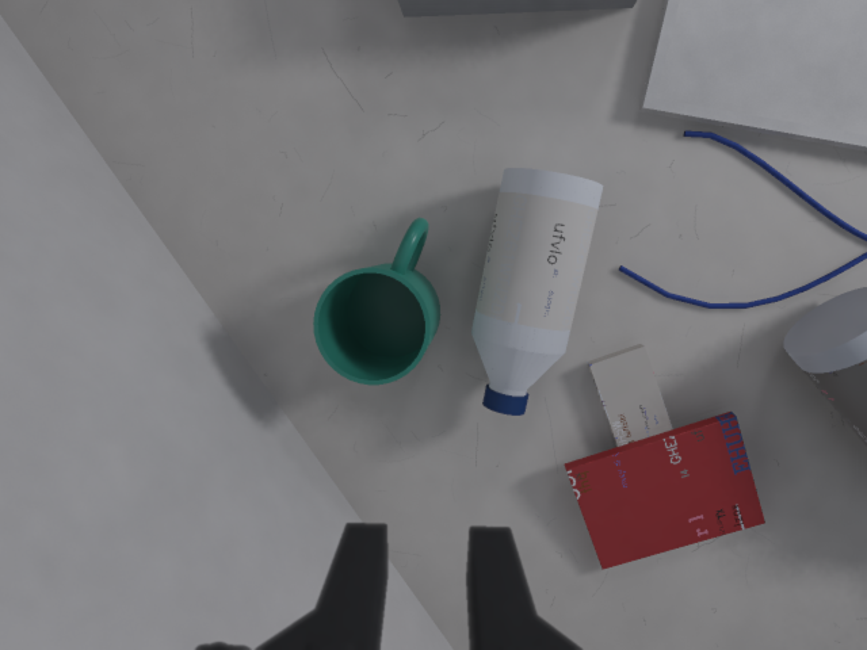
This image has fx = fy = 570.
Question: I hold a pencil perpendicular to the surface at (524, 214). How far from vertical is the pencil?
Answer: Approximately 27°

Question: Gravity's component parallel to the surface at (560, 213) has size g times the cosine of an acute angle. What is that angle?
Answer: Approximately 79°

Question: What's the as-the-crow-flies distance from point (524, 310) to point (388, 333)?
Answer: Approximately 11.7 centimetres

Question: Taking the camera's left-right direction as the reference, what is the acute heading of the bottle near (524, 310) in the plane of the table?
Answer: Approximately 79°

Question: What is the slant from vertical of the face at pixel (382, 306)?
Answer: Approximately 90°

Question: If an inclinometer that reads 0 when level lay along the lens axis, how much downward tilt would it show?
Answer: Approximately 80°

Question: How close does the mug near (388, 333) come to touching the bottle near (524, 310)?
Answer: Approximately 2.5 centimetres

